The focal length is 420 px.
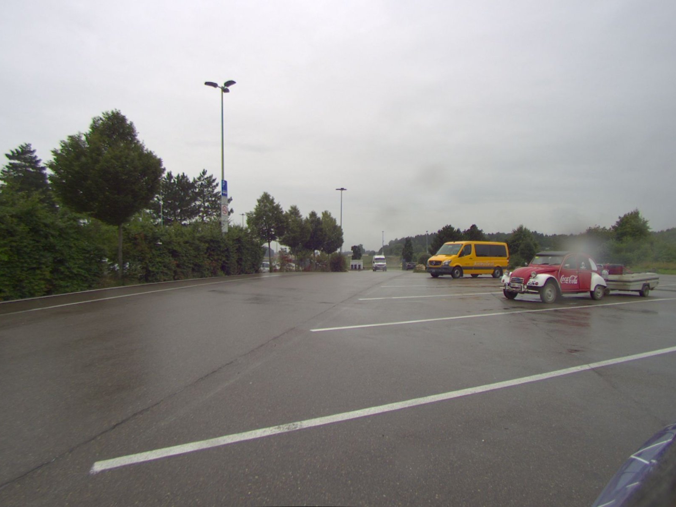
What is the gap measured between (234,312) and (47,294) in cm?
754

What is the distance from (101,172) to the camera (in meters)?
13.7

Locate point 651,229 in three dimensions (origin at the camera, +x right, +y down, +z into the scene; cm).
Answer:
(5325, -399, 7571)

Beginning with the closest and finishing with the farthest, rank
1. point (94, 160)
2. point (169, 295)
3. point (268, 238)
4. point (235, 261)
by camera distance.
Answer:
point (169, 295) < point (94, 160) < point (235, 261) < point (268, 238)

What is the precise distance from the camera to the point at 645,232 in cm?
7586

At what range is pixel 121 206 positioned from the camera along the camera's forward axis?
1454cm

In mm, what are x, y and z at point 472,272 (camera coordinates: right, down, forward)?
(8251, 1136, 26676)

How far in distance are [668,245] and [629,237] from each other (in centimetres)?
943

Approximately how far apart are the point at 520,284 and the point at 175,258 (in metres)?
13.0

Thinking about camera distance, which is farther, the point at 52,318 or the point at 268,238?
the point at 268,238

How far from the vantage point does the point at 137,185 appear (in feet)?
47.0

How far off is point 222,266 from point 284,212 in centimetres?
812

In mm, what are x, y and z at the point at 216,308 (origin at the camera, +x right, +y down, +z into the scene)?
(-2827, 1222, 9558)

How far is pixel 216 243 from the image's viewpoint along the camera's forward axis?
69.8ft

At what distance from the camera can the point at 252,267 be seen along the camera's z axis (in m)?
25.2

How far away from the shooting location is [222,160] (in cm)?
2326

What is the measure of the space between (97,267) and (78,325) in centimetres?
710

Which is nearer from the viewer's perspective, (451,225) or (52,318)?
(52,318)

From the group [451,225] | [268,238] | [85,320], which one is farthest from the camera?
[451,225]

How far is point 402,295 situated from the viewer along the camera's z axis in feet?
43.9

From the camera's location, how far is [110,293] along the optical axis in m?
12.1

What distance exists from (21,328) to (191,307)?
3432 millimetres

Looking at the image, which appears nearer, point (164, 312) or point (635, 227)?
point (164, 312)
